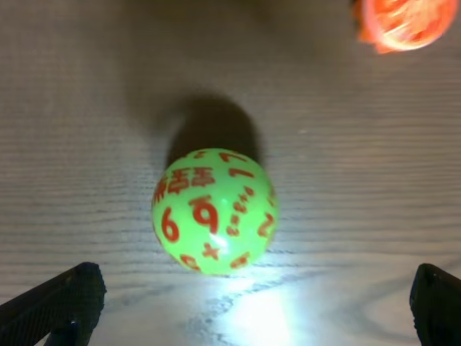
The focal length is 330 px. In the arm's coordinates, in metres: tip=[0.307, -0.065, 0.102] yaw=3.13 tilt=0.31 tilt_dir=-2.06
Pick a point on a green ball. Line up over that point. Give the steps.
Green ball: pixel (214, 202)
Where the gripper would land: (233, 221)
Error right in the image ≈ -0.008 m
Error up in the image ≈ 0.009 m
Image right, in the arm's axes = (cos(yaw), sin(yaw)) = (cos(3.13), sin(3.13)) = (-1.000, 0.012)
Image up, in the arm's axes = (-sin(yaw), cos(yaw)) = (-0.012, -1.000)
Move = error right × image right + error up × image up = -0.008 × (-1.000, 0.012) + 0.009 × (-0.012, -1.000) = (0.008, -0.009) m
New position = tip + move = (0.307, -0.065) + (0.008, -0.009) = (0.315, -0.074) m
Distance to move = √(0.008² + (-0.009)²) = 0.012 m
Lined up before the move (within 0.02 m)? 0.012 < 0.02, so yes
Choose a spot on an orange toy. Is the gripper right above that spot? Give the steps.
Orange toy: pixel (406, 13)
Where the gripper would land: (233, 221)
Error right in the image ≈ 0.098 m
Error up in the image ≈ 0.102 m
Image right, in the arm's axes = (cos(yaw), sin(yaw)) = (cos(3.13), sin(3.13)) = (-1.000, 0.012)
Image up, in the arm's axes = (-sin(yaw), cos(yaw)) = (-0.012, -1.000)
Move = error right × image right + error up × image up = 0.098 × (-1.000, 0.012) + 0.102 × (-0.012, -1.000) = (-0.099, -0.101) m
New position = tip + move = (0.307, -0.065) + (-0.099, -0.101) = (0.208, -0.166) m
Distance to move = √((-0.099)² + (-0.101)²) = 0.141 m
Lined up (within 0.02 m)? 0.141 ≥ 0.02, so no
